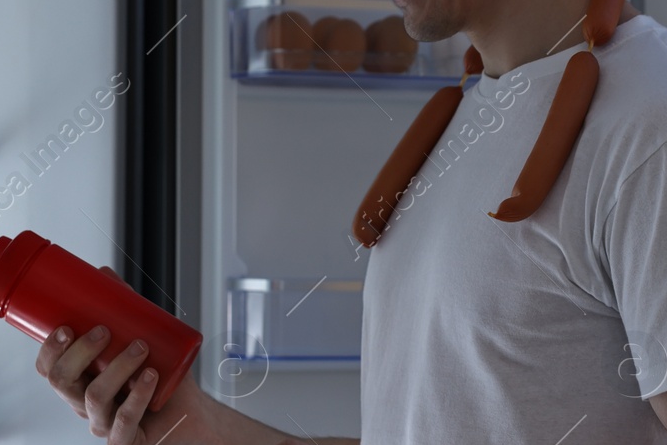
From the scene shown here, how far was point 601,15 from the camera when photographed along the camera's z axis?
121 centimetres

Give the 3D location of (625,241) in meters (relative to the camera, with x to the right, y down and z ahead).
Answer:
(0.22, 0.01, 1.04)

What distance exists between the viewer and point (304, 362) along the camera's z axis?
2131mm

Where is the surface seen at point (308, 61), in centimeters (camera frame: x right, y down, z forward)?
(-4, -25, 212)

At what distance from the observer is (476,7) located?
128cm

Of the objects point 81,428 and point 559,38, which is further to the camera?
point 81,428

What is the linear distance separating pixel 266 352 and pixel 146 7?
0.57 meters

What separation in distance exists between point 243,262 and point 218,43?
0.35 metres

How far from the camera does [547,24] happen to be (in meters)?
1.27

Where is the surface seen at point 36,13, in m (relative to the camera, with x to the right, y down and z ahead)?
(-0.46, -0.32, 2.15)

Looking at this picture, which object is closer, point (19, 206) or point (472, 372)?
point (472, 372)

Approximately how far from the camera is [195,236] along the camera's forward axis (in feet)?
6.84

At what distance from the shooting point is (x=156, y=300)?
6.97 ft

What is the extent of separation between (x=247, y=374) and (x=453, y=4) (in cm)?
101

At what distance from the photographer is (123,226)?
2123 mm

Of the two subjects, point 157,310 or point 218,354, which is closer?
point 157,310

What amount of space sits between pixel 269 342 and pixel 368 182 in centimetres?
32

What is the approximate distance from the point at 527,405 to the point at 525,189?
0.59ft

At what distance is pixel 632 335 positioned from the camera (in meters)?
1.04

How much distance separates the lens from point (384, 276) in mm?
1330

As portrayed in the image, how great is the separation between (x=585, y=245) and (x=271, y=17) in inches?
43.5
